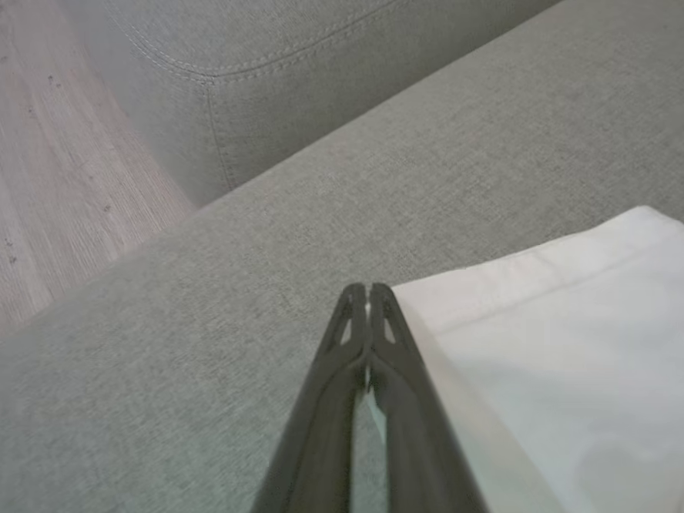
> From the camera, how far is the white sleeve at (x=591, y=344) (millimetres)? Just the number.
125
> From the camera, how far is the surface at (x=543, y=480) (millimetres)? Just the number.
108
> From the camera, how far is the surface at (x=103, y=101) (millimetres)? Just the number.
719
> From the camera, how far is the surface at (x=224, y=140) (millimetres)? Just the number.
287
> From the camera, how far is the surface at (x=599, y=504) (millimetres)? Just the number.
104
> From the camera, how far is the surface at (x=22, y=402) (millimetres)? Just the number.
156
